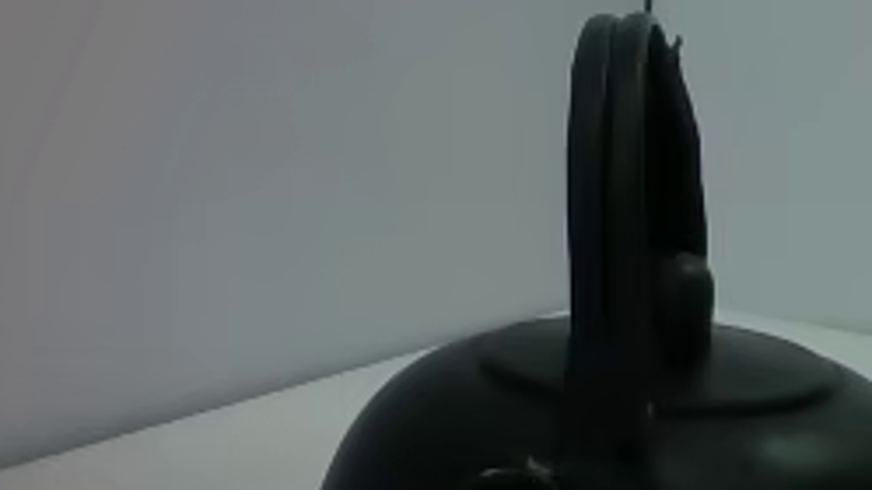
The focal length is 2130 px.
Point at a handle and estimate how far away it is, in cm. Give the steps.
Pixel: (642, 274)
Edges: (640, 15), (640, 439)
Span in pixels = 439 − 15 = 424 px
Actual span ≈ 8.3 cm
Depth = focal length × actual span ÷ span in pixels = 2130 × 8.3 ÷ 424 = 41.7 cm
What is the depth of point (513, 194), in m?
0.813
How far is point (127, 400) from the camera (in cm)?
65.2
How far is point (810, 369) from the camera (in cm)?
42.2
